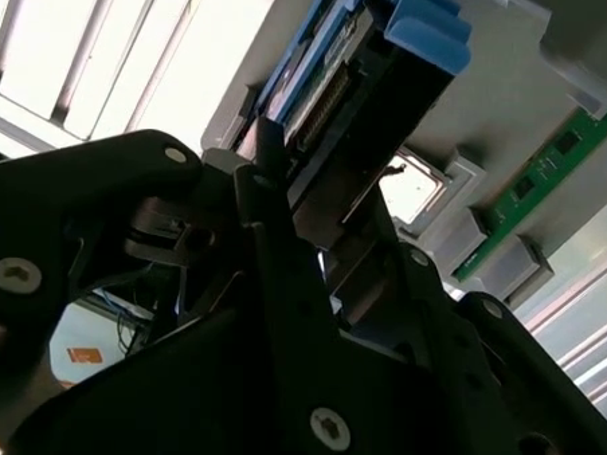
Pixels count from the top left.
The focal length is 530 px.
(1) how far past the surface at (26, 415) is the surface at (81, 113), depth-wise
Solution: The surface at (81, 113) sits 0.225 m further back.
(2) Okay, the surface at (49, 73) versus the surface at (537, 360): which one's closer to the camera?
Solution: The surface at (537, 360) is closer to the camera.
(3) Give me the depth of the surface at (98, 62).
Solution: Roughly 0.271 m.
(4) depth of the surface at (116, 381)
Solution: Somewhere near 0.065 m.
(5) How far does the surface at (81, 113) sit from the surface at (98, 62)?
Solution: 0.033 m
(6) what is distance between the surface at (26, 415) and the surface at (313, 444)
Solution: ~0.035 m
